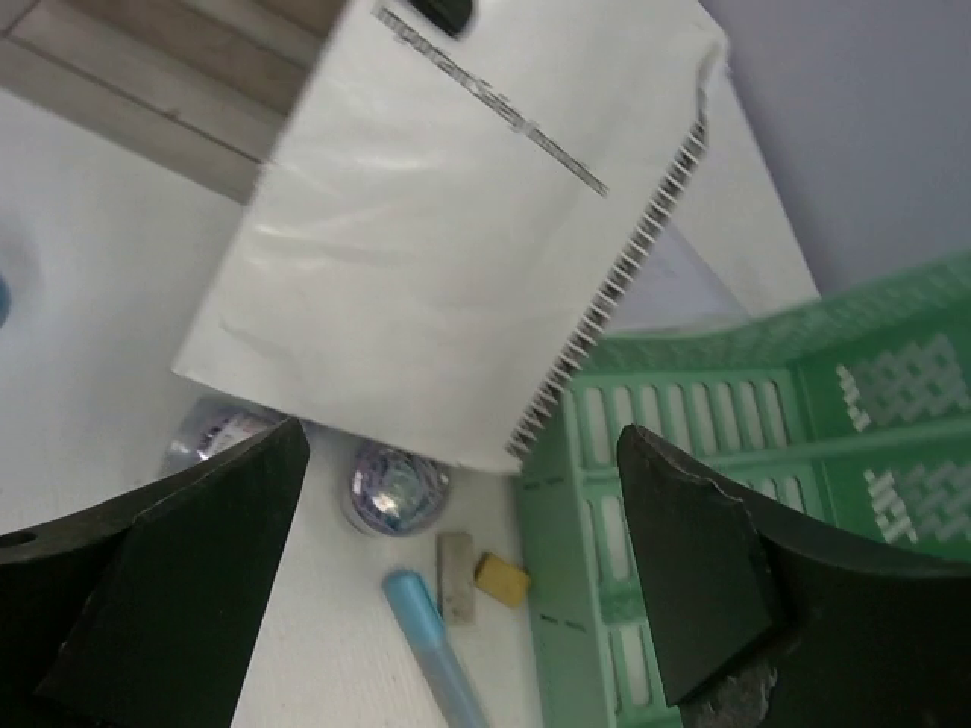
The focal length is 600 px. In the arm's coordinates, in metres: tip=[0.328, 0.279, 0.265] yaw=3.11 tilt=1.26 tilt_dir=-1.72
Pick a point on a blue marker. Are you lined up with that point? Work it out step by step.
Blue marker: at (419, 621)
Spot straight below the gripper: (359, 518)
Error right in the image ≈ 0.044 m
Error up in the image ≈ -0.054 m
Image right, in the arm's axes = (cos(yaw), sin(yaw)) = (cos(3.11), sin(3.11)) = (-1.000, 0.032)
Image up, in the arm's axes = (-sin(yaw), cos(yaw)) = (-0.032, -1.000)
Move = error right × image right + error up × image up = 0.044 × (-1.000, 0.032) + (-0.054) × (-0.032, -1.000) = (-0.042, 0.055) m
Target = tip + move = (0.328, 0.279) + (-0.042, 0.055) = (0.286, 0.334) m
Distance to move = √((-0.042)² + 0.055²) = 0.069 m
Lined up (within 0.02 m)? 0.069 ≥ 0.02, so no
